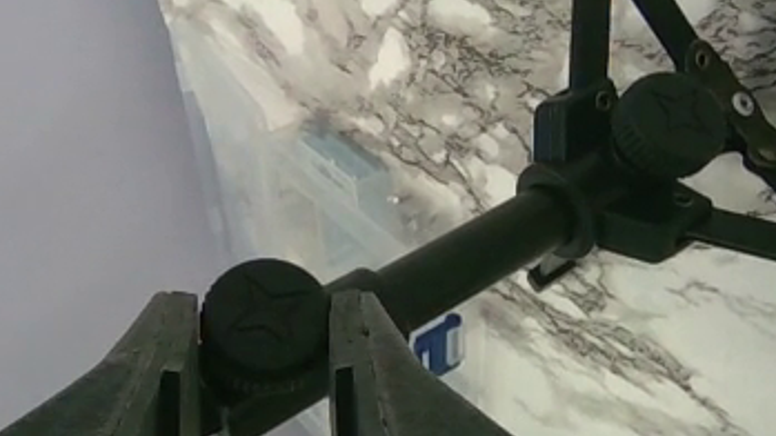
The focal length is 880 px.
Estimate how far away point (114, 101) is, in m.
0.605
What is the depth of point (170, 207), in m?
0.623
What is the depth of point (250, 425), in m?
0.138
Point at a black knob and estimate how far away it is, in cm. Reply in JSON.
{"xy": [670, 123], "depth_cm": 17.5}
